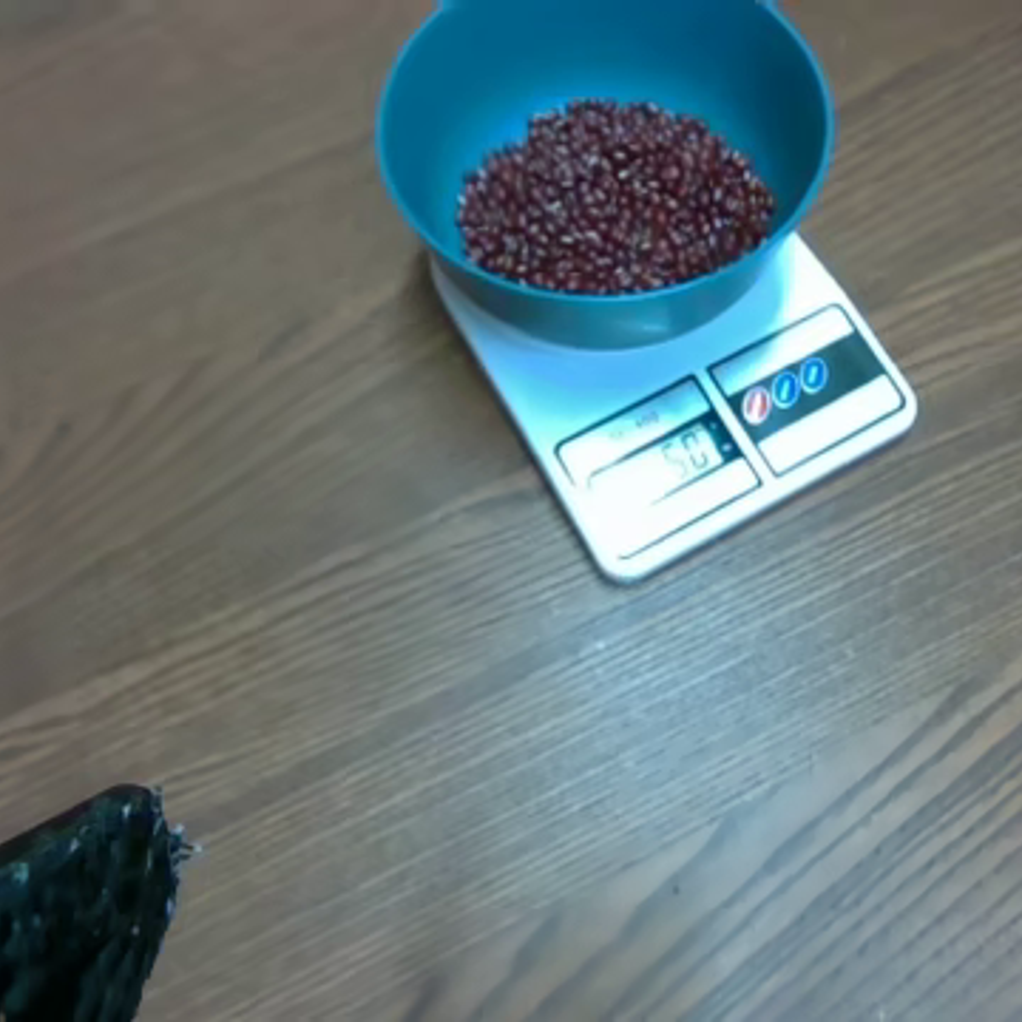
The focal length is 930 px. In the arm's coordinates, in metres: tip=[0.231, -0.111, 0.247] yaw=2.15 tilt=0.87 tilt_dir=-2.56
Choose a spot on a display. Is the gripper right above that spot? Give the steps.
Display: pixel (677, 449)
Going straight down, the gripper lands at: (619, 897)
Offset right in the image ≈ 0.022 m
Offset up in the image ≈ 0.169 m
Image right, in the arm's axes = (cos(yaw), sin(yaw)) = (cos(2.15), sin(2.15)) = (-0.547, 0.837)
Image up, in the arm's axes = (-sin(yaw), cos(yaw)) = (-0.837, -0.547)
Move = offset right × image right + offset up × image up = 0.022 × (-0.547, 0.837) + 0.169 × (-0.837, -0.547) = (-0.153, -0.074) m
Target = tip + move = (0.231, -0.111) + (-0.153, -0.074) = (0.078, -0.185) m
Length of the move = √((-0.153)² + (-0.074)²) = 0.170 m
Lined up (within 0.02 m)? 0.170 ≥ 0.02, so no
